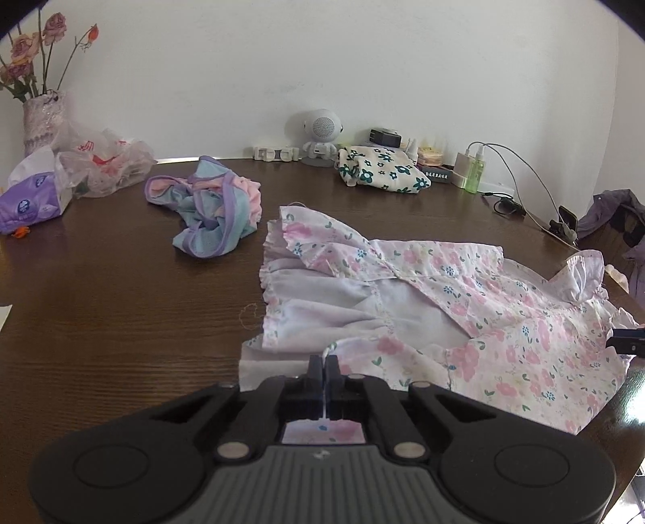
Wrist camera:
> depth of the spot at (x=388, y=337)
I need it in mm.
191
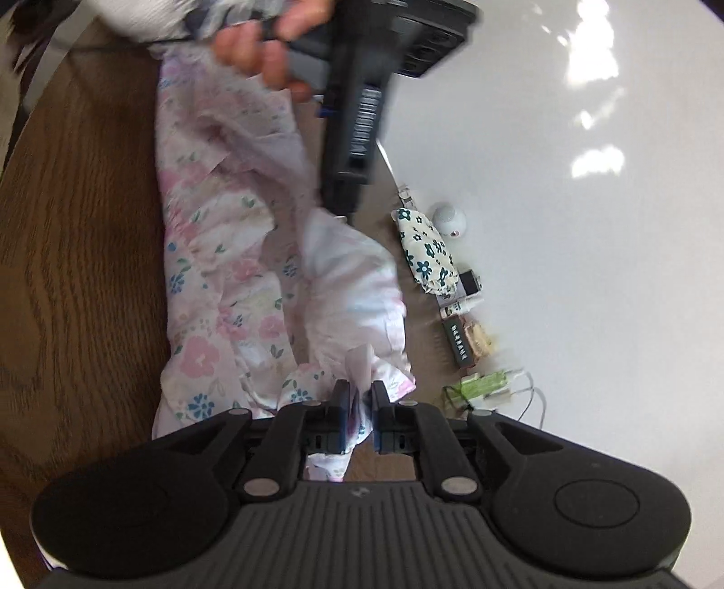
> depth of the spot at (x=566, y=435)
I need it in mm.
609
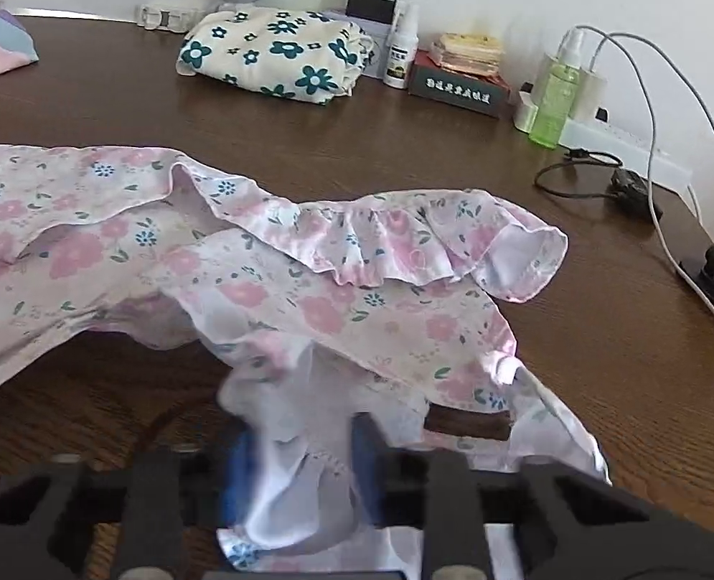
> depth of the spot at (x=405, y=64)
I need it in mm.
536
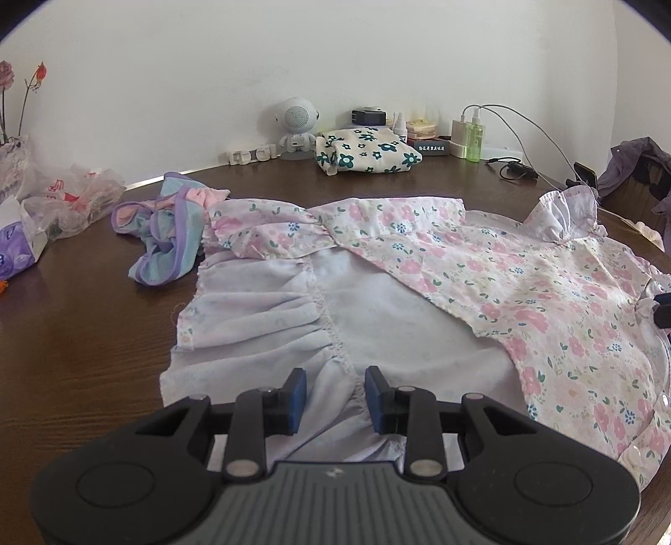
> depth of the spot at (x=132, y=116)
I need it in mm.
470
